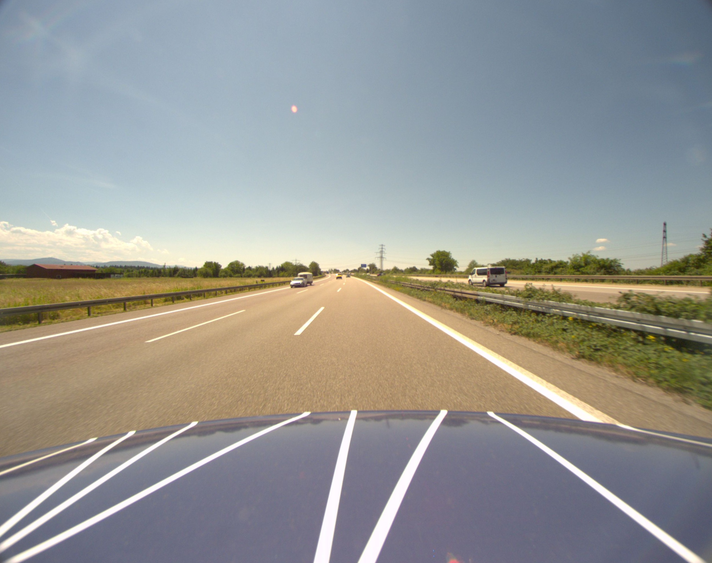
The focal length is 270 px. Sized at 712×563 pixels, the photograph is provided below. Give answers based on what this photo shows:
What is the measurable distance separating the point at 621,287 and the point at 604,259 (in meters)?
9.75

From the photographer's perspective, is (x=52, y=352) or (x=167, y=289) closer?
(x=52, y=352)

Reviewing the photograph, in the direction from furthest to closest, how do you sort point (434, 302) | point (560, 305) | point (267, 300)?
point (267, 300) → point (434, 302) → point (560, 305)

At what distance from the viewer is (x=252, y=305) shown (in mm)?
15967

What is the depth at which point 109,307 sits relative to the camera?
16253 mm

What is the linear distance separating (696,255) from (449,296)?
23.1 metres

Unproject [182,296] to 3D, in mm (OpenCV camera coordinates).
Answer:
(-12631, 1046, 19290)

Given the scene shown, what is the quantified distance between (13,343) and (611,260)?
138ft

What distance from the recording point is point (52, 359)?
19.7 ft

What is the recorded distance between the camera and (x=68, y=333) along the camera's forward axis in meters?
9.14

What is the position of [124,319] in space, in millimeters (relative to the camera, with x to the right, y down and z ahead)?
(-10488, 1721, 11990)

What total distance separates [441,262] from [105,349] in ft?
250

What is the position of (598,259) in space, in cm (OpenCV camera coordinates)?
(2608, -232, 2859)

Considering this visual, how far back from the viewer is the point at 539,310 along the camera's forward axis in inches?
276

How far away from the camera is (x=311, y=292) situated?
26115mm

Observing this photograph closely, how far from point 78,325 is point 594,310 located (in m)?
17.4

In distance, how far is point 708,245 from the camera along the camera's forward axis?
19592 mm

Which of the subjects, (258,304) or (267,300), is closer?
(258,304)

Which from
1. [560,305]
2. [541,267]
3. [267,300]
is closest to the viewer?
[560,305]

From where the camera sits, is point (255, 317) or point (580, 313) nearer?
point (580, 313)

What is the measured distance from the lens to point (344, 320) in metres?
9.50

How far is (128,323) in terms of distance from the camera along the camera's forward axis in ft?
36.3

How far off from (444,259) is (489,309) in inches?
2738
